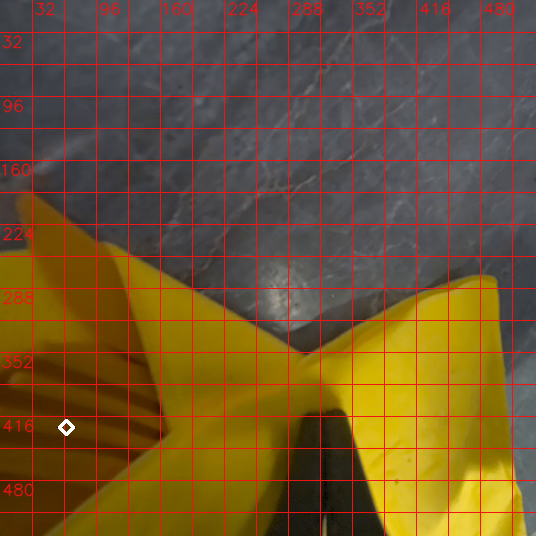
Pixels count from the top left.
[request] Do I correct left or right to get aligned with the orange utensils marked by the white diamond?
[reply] Left
